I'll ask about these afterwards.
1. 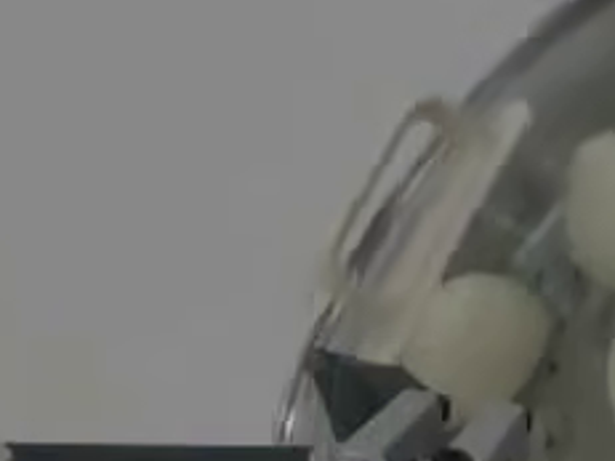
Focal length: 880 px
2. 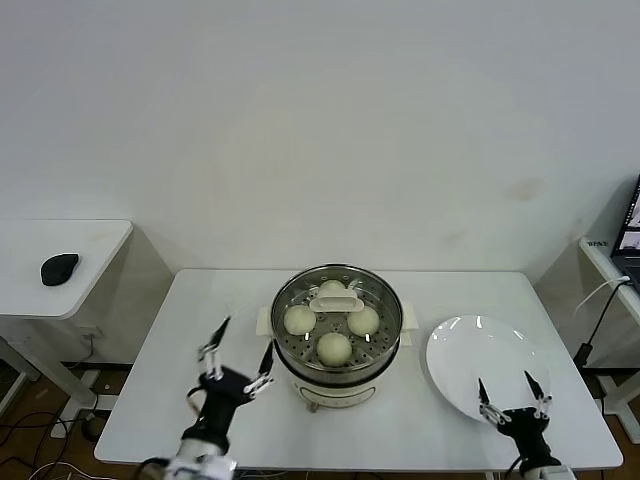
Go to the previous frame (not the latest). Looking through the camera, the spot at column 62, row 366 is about 64 cm away.
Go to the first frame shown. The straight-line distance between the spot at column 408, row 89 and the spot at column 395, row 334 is 29 cm.
